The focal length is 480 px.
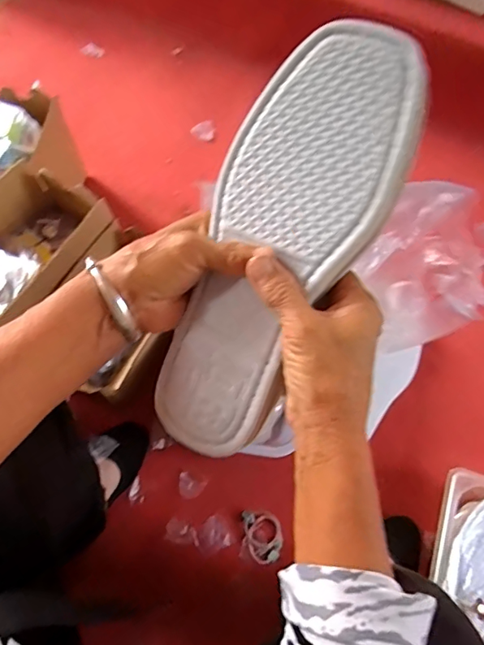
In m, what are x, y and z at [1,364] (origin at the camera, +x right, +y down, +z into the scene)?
(-0.144, 0.025, 0.290)

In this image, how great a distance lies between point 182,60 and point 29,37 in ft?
1.141

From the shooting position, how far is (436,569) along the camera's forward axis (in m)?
0.639

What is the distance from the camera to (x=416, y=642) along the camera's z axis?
23.9 cm

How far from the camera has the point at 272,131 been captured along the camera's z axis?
0.987ft

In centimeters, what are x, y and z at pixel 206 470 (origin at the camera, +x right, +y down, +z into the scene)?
(-5.4, 22.5, 73.6)

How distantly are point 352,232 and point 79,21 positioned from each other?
1147mm

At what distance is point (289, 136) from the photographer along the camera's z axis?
297mm

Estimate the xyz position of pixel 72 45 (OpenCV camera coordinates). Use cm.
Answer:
(-38.6, -63.3, 110.3)

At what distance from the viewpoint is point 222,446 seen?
1.056ft

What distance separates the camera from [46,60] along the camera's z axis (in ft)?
3.553

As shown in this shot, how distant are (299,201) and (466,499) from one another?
61.5 cm

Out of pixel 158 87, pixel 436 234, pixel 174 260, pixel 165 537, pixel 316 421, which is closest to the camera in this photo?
pixel 316 421

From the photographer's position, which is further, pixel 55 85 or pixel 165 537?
pixel 55 85

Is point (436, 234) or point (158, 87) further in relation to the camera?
point (158, 87)

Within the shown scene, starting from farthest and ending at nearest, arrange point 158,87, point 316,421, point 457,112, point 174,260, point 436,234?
point 158,87 > point 457,112 > point 436,234 > point 174,260 > point 316,421

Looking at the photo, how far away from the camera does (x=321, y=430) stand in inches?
10.32

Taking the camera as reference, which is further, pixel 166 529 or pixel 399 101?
pixel 166 529

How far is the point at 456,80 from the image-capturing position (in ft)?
3.236

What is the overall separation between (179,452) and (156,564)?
0.158m

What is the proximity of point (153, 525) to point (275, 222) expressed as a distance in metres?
0.561

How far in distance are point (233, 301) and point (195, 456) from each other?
479 millimetres

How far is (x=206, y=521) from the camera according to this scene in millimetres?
711
